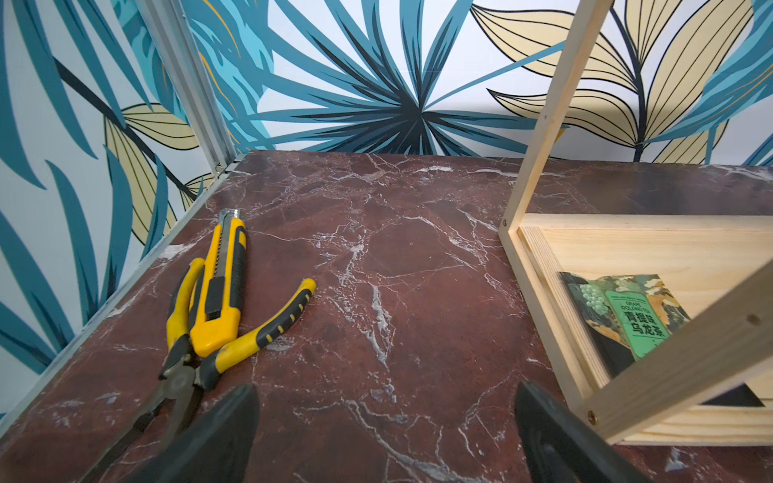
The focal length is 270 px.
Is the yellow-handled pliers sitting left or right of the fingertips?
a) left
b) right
a
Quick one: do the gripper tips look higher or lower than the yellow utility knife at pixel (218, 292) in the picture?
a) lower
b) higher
a
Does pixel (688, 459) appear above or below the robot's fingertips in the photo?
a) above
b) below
b
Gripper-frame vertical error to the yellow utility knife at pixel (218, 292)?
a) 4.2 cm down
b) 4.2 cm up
a
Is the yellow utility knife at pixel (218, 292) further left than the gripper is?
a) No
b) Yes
b
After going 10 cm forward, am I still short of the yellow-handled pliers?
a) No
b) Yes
a
